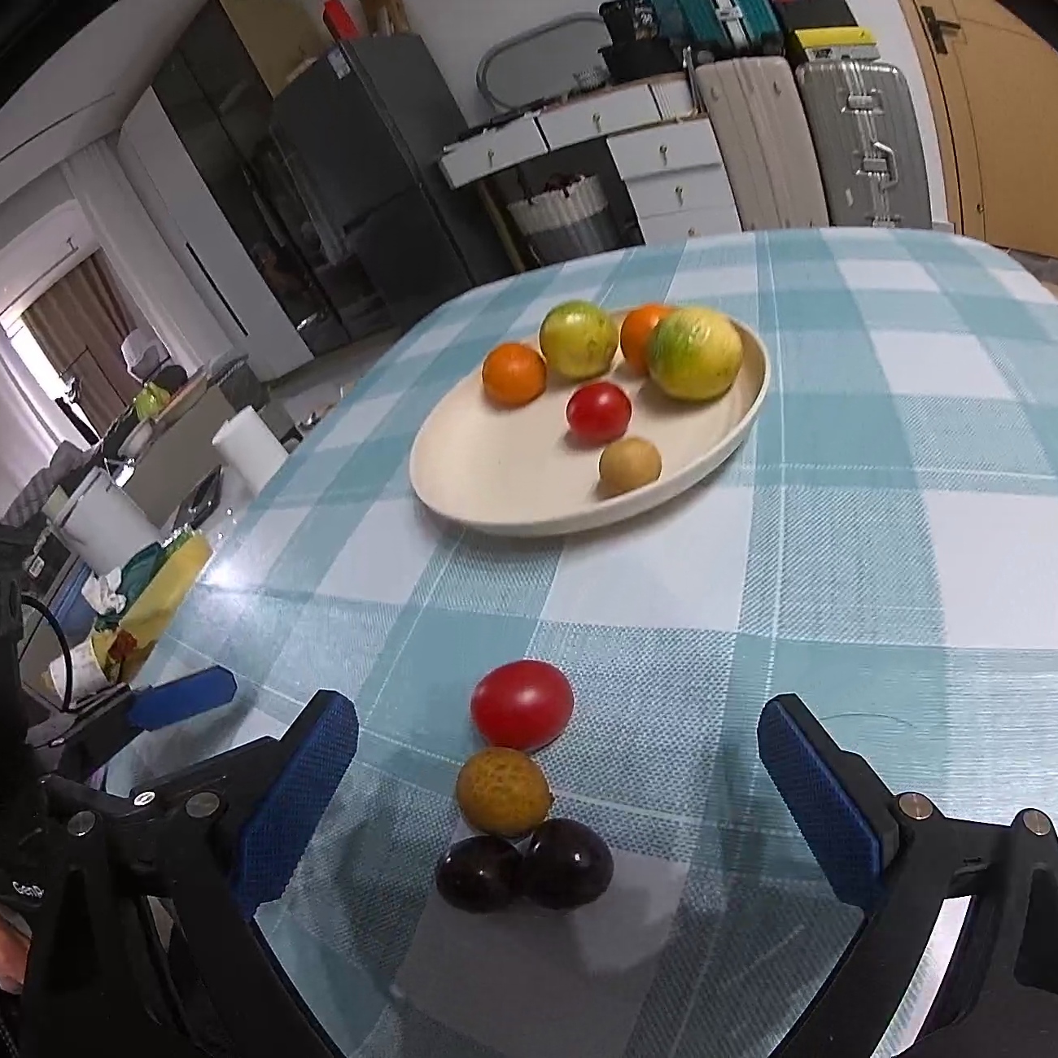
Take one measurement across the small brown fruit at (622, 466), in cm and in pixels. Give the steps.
Physical size ≈ 2.8 cm
Edge pixels: (599, 475), (659, 453)
Size in the image = √((659 − 599)² + (475 − 453)²) = 64 px
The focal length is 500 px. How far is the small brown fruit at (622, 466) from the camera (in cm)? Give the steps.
Depth = focal length × physical size ÷ size in the image = 500 × 2.8 ÷ 64 = 21.9 cm
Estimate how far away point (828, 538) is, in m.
0.175
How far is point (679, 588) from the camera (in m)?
0.187
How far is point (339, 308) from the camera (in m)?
2.764
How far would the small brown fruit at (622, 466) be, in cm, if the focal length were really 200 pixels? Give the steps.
Depth = focal length × physical size ÷ size in the image = 200 × 2.8 ÷ 64 = 8.8 cm
